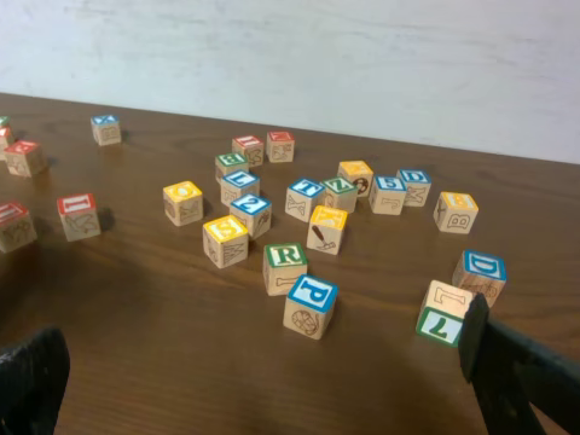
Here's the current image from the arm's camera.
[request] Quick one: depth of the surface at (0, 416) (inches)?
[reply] Around 2.5in.
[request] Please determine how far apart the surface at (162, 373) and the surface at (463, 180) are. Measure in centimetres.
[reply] Looks like 43.2cm.
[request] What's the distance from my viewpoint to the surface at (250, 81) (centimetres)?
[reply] Around 57.9cm.
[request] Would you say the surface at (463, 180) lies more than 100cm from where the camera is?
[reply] no
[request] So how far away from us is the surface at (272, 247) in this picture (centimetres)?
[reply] Roughly 31.9cm.
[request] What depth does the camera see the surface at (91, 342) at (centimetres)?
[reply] Looks like 26.4cm.
